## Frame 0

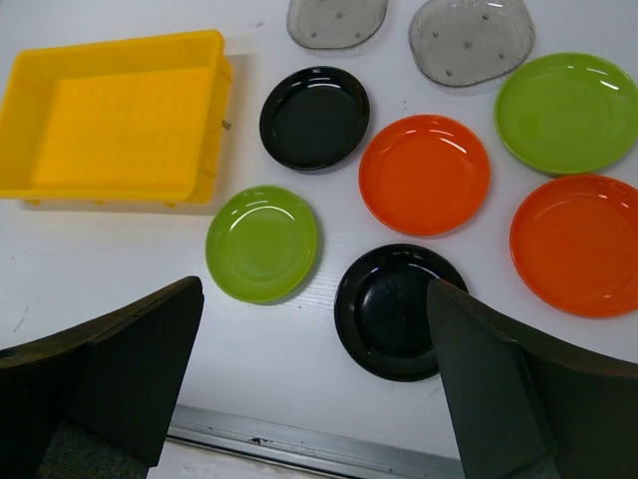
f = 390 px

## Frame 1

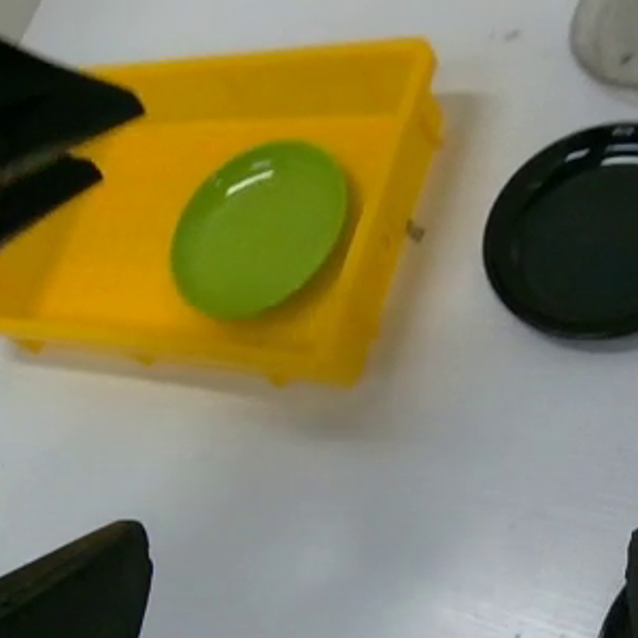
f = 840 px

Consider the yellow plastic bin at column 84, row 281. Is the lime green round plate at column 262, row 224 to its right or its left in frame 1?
right
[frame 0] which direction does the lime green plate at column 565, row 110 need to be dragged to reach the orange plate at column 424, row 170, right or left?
left
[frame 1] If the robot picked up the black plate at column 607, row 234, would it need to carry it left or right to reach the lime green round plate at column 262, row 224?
left
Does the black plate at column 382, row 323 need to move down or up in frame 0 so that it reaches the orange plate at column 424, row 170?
up
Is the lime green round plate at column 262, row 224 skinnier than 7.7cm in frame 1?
no
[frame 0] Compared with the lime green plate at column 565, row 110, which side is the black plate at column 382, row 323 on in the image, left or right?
left
